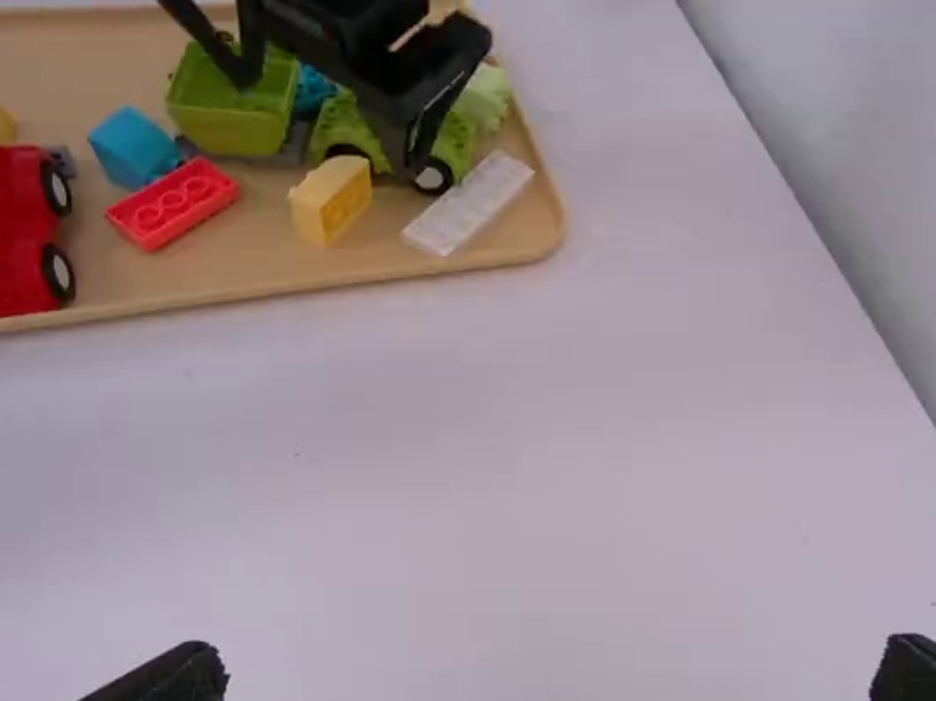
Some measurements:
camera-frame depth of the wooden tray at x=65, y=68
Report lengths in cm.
43.7cm

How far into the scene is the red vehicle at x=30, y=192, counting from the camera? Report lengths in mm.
338mm

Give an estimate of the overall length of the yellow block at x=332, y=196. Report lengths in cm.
5.6cm

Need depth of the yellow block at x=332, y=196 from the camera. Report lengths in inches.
14.7in

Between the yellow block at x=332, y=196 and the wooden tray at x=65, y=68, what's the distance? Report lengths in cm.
22.9cm

